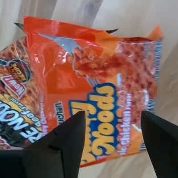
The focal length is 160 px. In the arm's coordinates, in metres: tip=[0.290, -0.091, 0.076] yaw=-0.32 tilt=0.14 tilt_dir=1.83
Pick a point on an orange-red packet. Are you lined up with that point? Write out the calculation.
Orange-red packet: pixel (97, 84)
Spot straight below the gripper: (113, 102)
Error right in the picture ≈ -0.014 m
Error up in the picture ≈ 0.016 m
Picture right, in the arm's axes = (cos(yaw), sin(yaw)) = (cos(-0.32), sin(-0.32)) = (0.949, -0.315)
Picture up, in the arm's axes = (-sin(yaw), cos(yaw)) = (0.315, 0.949)
Move = error right × picture right + error up × picture up = -0.014 × (0.949, -0.315) + 0.016 × (0.315, 0.949) = (-0.008, 0.020) m
New position = tip + move = (0.290, -0.091) + (-0.008, 0.020) = (0.282, -0.071) m
Distance to move = √((-0.008)² + 0.020²) = 0.022 m
Lined up (within 0.02 m)? 0.022 ≥ 0.02, so no
